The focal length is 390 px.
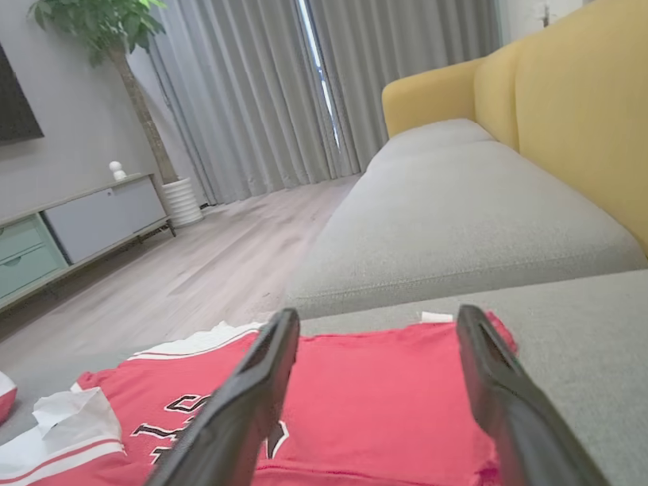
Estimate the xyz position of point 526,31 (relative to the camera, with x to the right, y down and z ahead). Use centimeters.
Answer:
(117.1, -123.1, 226.2)

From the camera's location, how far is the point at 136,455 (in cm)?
28.1

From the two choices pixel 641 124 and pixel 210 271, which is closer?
pixel 641 124

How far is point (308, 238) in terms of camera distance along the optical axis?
2.12 m

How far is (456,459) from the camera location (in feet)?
0.63

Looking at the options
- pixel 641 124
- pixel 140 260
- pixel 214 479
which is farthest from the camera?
pixel 140 260

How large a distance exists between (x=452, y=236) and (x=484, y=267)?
89 mm

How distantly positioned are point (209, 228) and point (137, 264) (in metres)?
0.65

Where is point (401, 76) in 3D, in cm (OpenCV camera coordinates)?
(65.6, -139.1, 339.1)

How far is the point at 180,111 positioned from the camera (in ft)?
13.02

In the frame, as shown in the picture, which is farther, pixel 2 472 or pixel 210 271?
pixel 210 271

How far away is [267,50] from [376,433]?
3.85m

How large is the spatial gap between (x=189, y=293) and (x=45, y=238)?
0.97m

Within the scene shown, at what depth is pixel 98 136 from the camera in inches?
123.10

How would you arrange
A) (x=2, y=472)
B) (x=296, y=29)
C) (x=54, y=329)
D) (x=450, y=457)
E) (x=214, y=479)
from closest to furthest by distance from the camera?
(x=214, y=479) < (x=450, y=457) < (x=2, y=472) < (x=54, y=329) < (x=296, y=29)

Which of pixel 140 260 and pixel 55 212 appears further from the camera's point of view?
pixel 140 260

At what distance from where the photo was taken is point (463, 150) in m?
1.30

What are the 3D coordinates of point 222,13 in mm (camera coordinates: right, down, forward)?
(-836, -1922, 3606)

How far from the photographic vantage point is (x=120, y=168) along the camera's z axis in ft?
10.05

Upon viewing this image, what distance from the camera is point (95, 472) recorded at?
0.26m

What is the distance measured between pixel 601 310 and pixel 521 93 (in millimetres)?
1206

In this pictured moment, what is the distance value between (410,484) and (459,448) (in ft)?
0.12

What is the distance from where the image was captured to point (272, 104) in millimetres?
3750
